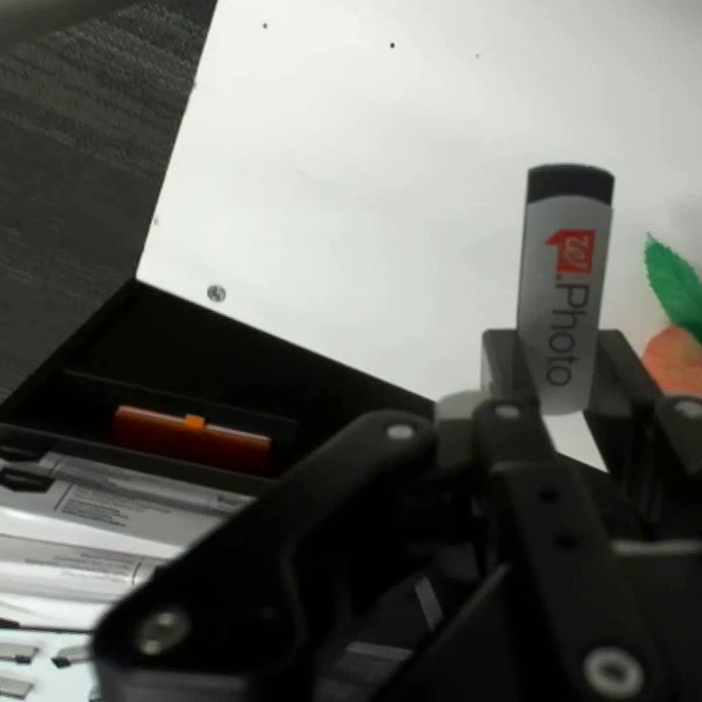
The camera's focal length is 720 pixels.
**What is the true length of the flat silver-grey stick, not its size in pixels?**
5.6 centimeters

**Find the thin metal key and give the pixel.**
not found

